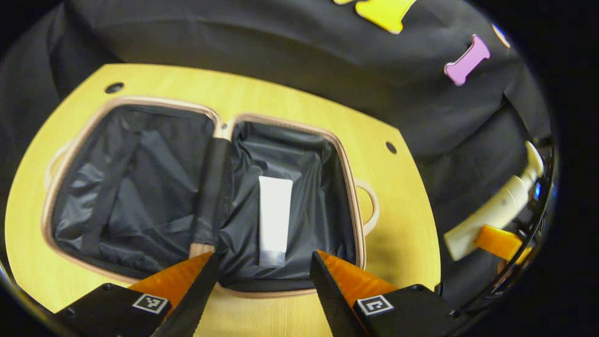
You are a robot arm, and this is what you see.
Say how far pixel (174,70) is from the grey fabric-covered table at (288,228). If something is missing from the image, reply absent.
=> absent
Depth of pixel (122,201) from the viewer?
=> 15.7 centimetres
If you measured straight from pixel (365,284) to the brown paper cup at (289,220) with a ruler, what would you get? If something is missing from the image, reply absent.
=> absent
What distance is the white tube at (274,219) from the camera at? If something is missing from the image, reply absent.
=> 26.6 centimetres
